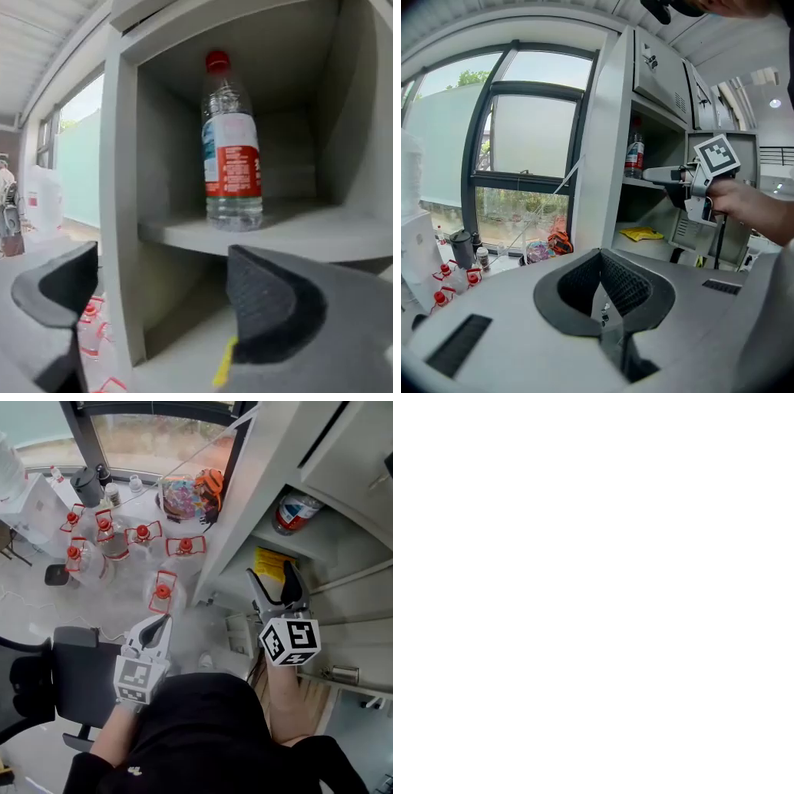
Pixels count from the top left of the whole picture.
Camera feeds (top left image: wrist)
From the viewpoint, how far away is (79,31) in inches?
29.68

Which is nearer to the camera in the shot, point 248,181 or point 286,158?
point 248,181

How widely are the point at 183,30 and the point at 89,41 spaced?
1.770 metres

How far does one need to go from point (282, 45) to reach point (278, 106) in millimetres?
225

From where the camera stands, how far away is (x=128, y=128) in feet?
0.487

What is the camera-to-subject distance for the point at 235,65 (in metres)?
0.206

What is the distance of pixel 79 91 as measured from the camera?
1.456 metres

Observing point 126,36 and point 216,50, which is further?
point 216,50

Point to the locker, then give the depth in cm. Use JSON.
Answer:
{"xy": [121, 217], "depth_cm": 15.0}

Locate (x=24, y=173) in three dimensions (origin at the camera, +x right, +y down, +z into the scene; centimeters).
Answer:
(-316.3, -27.4, 194.0)

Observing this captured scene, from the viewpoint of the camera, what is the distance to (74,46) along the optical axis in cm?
90.0

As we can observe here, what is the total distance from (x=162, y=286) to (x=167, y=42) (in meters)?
0.326

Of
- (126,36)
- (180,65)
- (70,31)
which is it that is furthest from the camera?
(70,31)

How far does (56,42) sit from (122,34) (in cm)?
223.3

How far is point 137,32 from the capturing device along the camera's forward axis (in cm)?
11.4

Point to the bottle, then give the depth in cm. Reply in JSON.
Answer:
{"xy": [231, 152], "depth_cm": 16.3}

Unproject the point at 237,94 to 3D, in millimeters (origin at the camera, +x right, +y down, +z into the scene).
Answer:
(51, -113, 164)

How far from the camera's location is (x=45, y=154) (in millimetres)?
1996

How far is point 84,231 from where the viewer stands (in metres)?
1.539
